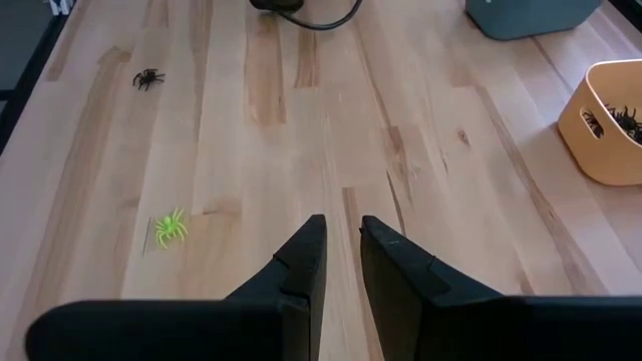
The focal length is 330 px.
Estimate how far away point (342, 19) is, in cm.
41.0
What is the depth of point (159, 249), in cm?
26.0
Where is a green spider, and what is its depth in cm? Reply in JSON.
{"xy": [171, 229], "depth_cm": 26.9}
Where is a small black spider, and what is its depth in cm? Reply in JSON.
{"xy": [147, 76], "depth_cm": 36.4}
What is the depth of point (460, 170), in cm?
29.9
